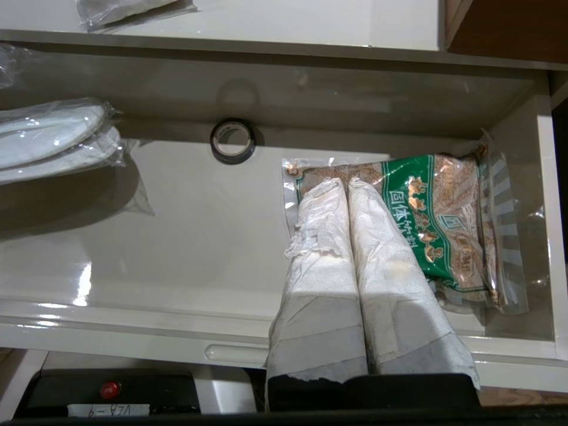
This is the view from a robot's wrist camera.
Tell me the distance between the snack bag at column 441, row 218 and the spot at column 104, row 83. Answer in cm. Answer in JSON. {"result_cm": 44.5}
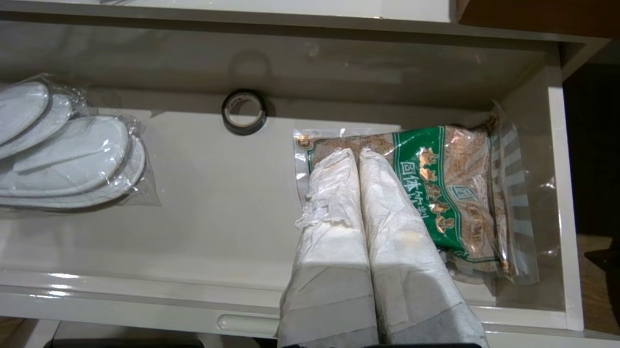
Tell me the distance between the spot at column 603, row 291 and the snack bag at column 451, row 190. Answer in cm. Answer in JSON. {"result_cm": 69.2}
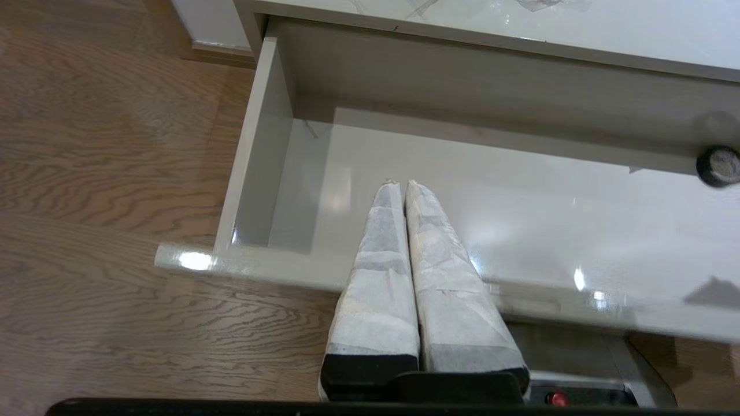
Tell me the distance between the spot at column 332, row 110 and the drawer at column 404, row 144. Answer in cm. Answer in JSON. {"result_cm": 12.6}
